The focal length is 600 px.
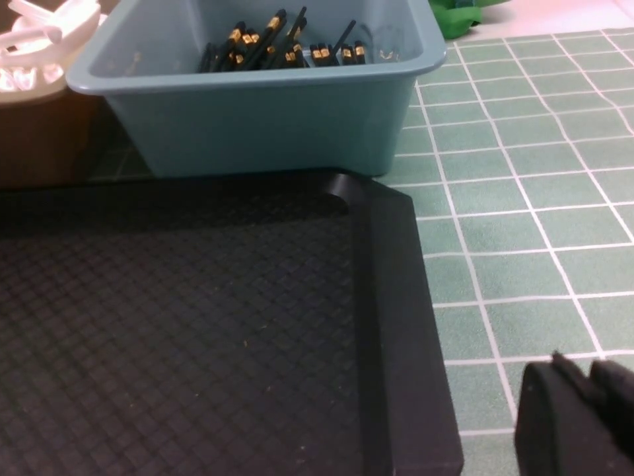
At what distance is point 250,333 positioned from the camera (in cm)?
32.0

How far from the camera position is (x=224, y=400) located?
287mm

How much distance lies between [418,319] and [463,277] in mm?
78

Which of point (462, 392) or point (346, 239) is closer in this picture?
point (462, 392)

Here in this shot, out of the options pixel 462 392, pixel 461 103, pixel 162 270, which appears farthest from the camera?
pixel 461 103

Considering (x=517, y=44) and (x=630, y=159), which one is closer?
(x=630, y=159)

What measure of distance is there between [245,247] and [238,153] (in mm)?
75

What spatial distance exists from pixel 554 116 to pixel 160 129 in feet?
1.01

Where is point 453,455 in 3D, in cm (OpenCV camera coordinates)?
(5.2, 8.3, 22.4)

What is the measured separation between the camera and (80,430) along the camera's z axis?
0.925 ft

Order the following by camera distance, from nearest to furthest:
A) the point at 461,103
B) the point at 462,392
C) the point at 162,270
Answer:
the point at 462,392, the point at 162,270, the point at 461,103

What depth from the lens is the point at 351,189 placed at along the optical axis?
0.40 meters

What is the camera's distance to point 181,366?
30.6 centimetres

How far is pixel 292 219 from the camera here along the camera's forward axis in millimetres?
396

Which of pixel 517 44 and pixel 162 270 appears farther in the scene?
pixel 517 44

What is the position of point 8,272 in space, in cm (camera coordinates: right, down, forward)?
(-18.9, 2.1, 38.1)

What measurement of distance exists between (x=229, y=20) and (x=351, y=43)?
4.80 inches

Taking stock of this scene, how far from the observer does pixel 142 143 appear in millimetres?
405

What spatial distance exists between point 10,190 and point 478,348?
0.34 metres

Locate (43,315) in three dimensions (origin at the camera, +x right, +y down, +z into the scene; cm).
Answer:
(-15.3, 4.4, 34.7)

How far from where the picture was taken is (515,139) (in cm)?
46.3

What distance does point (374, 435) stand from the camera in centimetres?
26.2

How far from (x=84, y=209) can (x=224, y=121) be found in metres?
0.12
